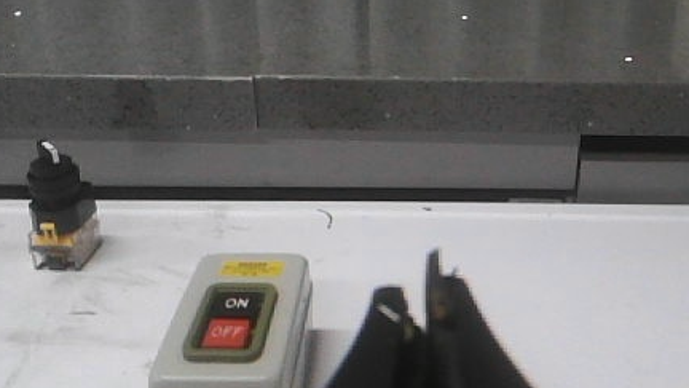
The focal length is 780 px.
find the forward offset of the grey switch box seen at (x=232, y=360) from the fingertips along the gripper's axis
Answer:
17.2 cm
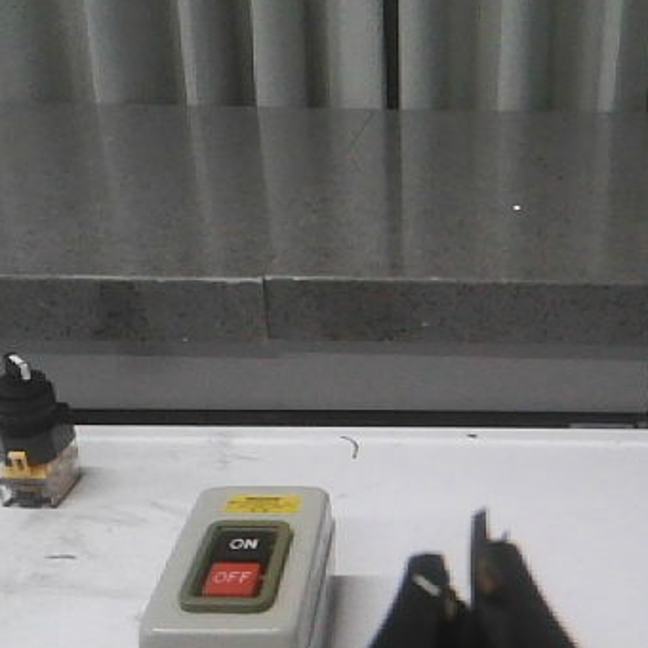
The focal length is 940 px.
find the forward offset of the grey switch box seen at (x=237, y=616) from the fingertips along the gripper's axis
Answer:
17.4 cm
